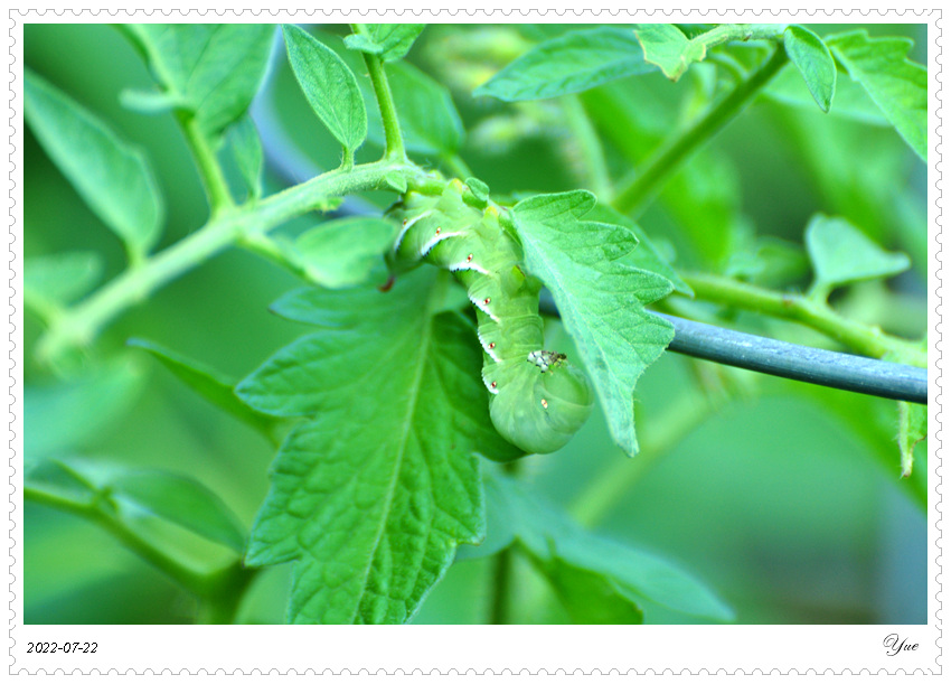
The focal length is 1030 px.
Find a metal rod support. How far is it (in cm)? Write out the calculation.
Pixel: (792, 361)
Edges: (540, 307), (926, 391)
Span in the image = sqrt((926 - 540)^2 + (391 - 307)^2) = 395 px
Actual span ≈ 5.7 cm
Distance from the camera = focal length * actual span / span in the image = 1030 * 5.7 / 395 = 14.9 cm
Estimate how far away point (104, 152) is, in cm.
17.4
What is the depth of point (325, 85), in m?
0.16
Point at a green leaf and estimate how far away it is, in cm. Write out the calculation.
Pixel: (372, 450)
Edges: (348, 621), (398, 279)
Span in the image = sqrt((398 - 348)^2 + (621 - 279)^2) = 346 px
Actual span ≈ 5.9 cm
Distance from the camera = focal length * actual span / span in the image = 1030 * 5.9 / 346 = 17.6 cm
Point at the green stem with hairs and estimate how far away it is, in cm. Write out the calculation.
Pixel: (213, 244)
Edges: (38, 348), (411, 164)
Span in the image = sqrt((411 - 38)^2 + (348 - 164)^2) = 416 px
Actual span ≈ 6.1 cm
Distance from the camera = focal length * actual span / span in the image = 1030 * 6.1 / 416 = 15.1 cm
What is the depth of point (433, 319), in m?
0.18
